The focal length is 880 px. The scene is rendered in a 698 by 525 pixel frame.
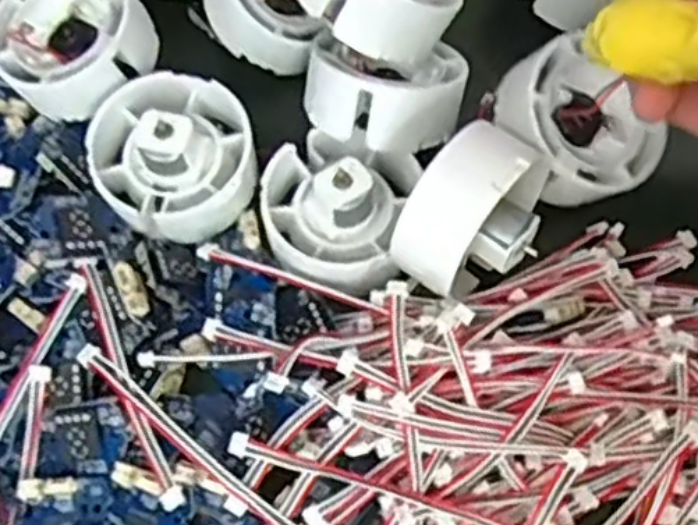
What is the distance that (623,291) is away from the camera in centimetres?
27.9

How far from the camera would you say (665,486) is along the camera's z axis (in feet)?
0.814

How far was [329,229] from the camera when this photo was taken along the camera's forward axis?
0.950 ft

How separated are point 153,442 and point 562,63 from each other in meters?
0.174

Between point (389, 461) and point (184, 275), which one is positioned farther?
point (184, 275)

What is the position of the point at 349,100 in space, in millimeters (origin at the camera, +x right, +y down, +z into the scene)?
(0, -53, 286)

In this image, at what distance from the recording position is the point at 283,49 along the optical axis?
0.313 meters

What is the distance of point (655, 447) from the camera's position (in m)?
0.251

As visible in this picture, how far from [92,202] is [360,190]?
8.7 centimetres

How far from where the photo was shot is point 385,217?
0.292 meters

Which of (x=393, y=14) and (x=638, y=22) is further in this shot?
(x=393, y=14)

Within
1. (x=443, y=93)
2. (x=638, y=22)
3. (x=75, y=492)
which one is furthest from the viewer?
(x=443, y=93)

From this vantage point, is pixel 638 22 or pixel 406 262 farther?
pixel 406 262

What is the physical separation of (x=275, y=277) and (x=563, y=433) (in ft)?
0.336

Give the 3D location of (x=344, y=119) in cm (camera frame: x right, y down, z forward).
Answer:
(-0.1, -4.7, 28.8)

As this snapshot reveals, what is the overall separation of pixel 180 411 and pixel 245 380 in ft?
0.072

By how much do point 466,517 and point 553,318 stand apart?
0.219 ft

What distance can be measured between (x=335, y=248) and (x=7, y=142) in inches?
5.01

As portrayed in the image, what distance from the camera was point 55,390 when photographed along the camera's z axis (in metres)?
0.270

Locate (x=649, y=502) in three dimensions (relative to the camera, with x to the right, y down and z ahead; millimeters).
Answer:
(86, 68, 248)

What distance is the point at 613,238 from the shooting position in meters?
0.296

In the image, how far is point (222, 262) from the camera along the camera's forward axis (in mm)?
284

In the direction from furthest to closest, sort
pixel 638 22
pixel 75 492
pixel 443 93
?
pixel 443 93, pixel 75 492, pixel 638 22
